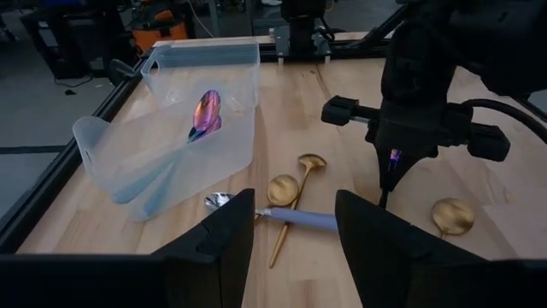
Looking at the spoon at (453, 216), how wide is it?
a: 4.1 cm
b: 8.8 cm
a: 4.1 cm
